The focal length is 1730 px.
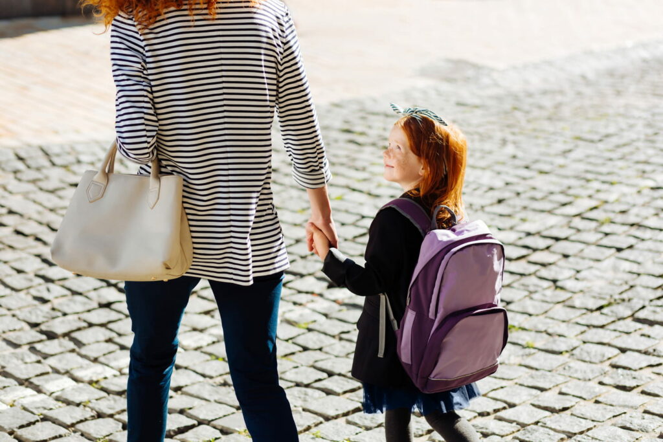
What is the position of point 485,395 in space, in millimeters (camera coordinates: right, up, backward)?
(681, -774, -7641)

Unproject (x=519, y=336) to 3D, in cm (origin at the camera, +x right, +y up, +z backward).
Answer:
(96, -59, -880)

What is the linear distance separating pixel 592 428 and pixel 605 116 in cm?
1103

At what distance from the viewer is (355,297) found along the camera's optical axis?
32.3ft

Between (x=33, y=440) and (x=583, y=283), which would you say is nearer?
(x=33, y=440)

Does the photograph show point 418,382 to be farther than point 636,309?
No

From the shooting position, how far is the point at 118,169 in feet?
43.3

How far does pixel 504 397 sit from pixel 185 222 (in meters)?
3.19

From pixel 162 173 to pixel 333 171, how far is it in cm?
916

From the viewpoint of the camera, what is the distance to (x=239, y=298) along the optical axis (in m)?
4.93

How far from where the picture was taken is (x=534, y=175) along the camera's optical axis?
13961 millimetres

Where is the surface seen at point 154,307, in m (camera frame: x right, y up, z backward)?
(-0.51, -0.25, -4.97)

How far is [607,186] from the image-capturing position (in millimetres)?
13297

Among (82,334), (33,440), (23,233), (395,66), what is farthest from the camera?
(395,66)

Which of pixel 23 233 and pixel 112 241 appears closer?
pixel 112 241

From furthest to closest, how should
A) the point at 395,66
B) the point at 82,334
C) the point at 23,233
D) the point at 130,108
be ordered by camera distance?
1. the point at 395,66
2. the point at 23,233
3. the point at 82,334
4. the point at 130,108

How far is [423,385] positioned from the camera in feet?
16.6

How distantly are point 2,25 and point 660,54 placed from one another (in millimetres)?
9447

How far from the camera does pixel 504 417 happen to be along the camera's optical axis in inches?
285

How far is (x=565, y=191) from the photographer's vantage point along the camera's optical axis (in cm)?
1313

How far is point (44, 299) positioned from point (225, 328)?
4.56 m

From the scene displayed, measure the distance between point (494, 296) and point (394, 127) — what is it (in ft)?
2.06

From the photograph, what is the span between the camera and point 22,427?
6.92 m
